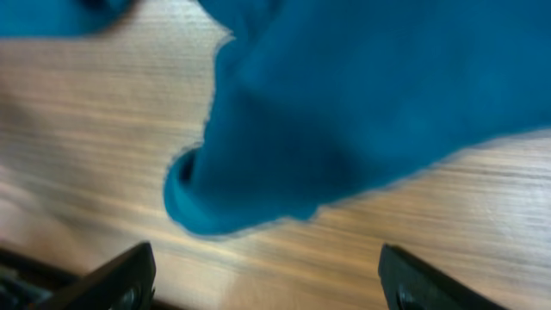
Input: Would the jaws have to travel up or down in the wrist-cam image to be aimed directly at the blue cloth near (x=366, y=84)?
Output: Go up.
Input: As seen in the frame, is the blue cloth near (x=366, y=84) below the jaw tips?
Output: No.
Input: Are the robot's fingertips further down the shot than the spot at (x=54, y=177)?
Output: Yes.
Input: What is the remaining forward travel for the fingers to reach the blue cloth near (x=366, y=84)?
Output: 3.2 cm more.
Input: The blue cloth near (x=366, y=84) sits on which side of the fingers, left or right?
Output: Should be right.
